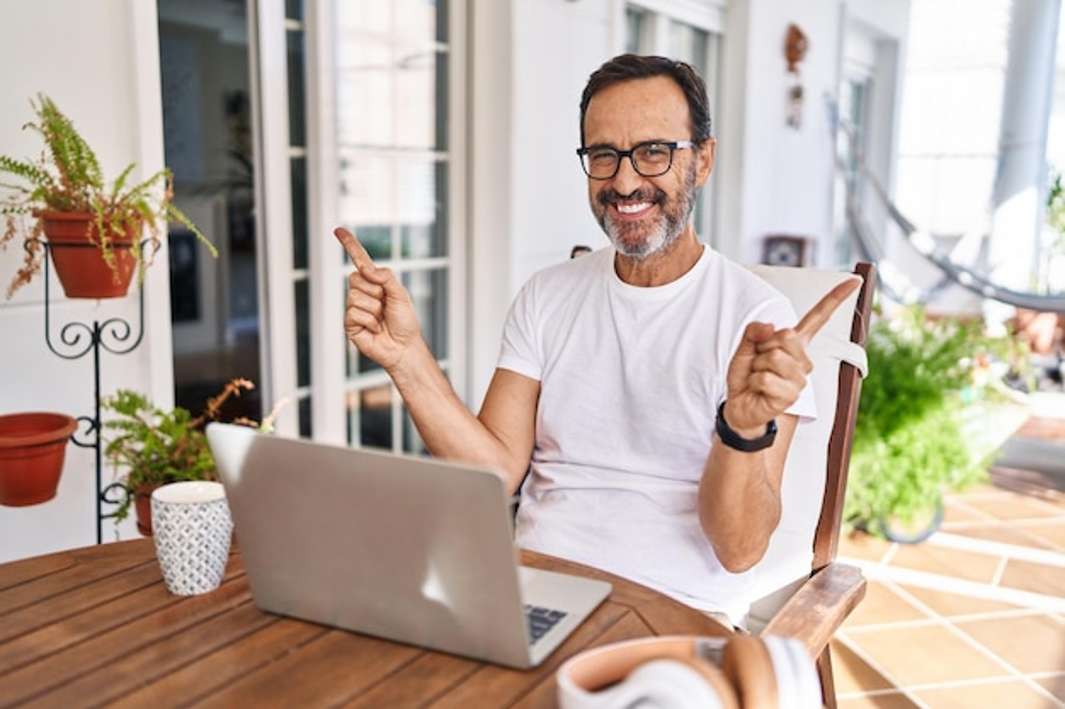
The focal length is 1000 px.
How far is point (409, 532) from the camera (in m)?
0.878
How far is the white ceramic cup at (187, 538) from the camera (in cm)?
103.5
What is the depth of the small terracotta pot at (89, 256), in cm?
181.8
